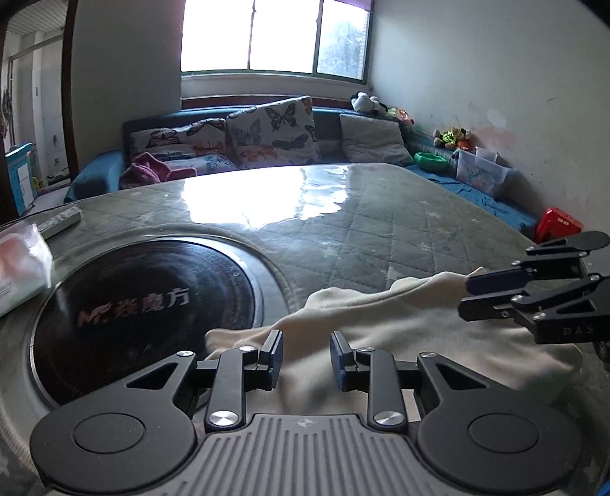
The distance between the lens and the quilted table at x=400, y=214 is 17in.
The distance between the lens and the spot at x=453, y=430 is 2in.
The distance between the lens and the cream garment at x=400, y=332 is 8in.
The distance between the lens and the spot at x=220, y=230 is 13in.
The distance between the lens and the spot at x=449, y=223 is 17in.
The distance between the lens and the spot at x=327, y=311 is 8in.
